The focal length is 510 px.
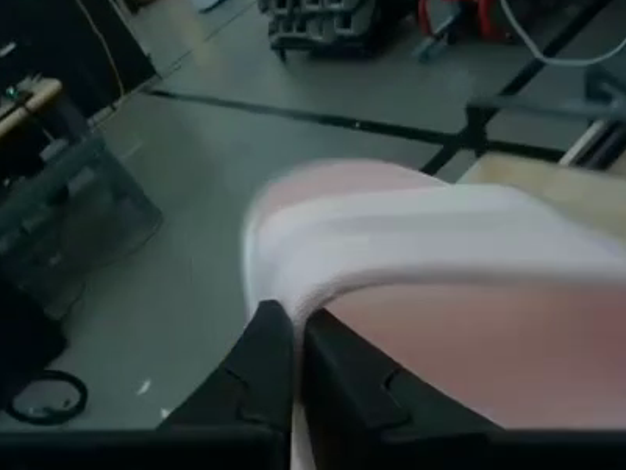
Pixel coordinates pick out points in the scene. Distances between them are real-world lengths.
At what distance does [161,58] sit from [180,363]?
3886 millimetres

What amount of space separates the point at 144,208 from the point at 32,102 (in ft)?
2.55

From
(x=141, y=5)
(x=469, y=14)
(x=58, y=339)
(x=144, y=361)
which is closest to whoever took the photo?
(x=144, y=361)

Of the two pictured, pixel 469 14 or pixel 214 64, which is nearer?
pixel 469 14

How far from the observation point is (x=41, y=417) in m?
1.70

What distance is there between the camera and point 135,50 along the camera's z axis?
4358 millimetres

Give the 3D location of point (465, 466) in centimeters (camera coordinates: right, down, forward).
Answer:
(1.2, 1.8, 4.1)

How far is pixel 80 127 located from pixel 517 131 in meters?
1.89

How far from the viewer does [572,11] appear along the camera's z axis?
2.31m

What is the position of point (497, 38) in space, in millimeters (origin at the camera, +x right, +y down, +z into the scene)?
(818, -886, 2405)

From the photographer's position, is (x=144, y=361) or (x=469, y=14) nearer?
(x=144, y=361)

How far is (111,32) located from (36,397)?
341.9 cm

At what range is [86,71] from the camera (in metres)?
4.09

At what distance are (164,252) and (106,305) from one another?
359mm

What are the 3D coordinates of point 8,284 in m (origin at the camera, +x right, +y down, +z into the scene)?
(-1.239, 0.203, 1.906)

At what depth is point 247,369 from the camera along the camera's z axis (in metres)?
0.07

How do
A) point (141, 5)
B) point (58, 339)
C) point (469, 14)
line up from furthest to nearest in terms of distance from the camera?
point (141, 5) → point (469, 14) → point (58, 339)

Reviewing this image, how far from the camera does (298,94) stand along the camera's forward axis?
9.709 ft

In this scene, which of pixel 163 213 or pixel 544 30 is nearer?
pixel 544 30

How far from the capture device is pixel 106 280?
91.71 inches

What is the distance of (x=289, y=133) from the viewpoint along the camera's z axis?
2661 mm

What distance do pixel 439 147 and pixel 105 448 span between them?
210.9cm

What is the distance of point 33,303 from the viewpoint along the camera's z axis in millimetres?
2024
